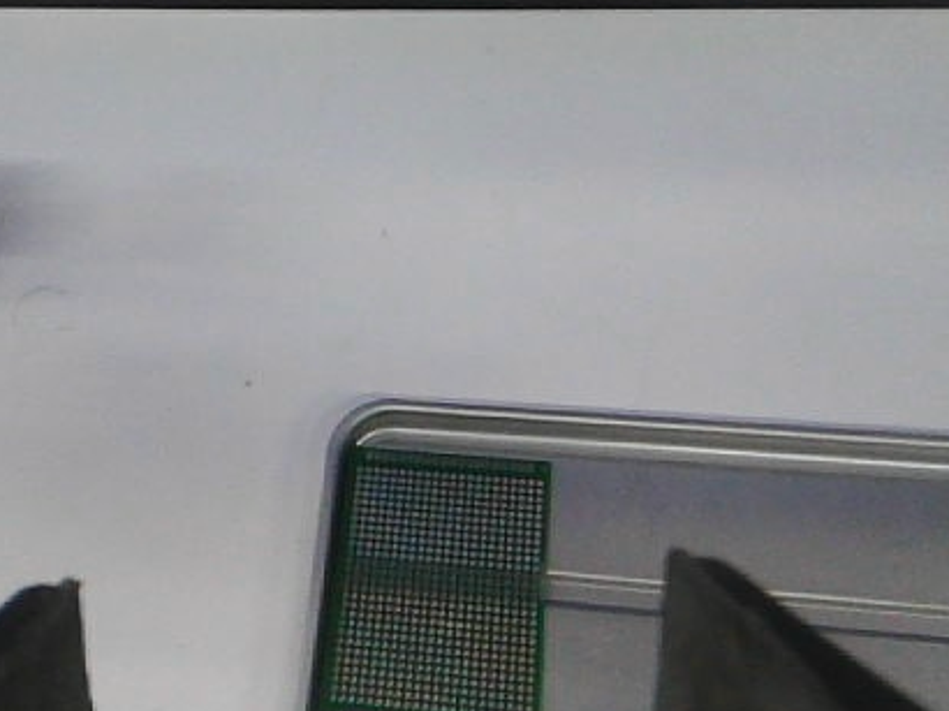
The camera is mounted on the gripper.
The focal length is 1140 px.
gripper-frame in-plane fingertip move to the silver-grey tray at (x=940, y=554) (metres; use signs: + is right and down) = (+0.156, +0.092)
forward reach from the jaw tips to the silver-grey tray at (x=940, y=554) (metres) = 0.176
